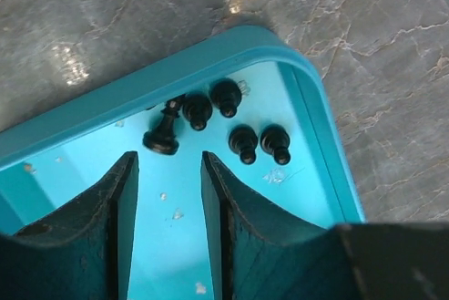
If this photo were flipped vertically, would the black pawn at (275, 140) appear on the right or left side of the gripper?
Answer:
right
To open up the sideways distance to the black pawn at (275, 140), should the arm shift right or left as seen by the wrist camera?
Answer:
left
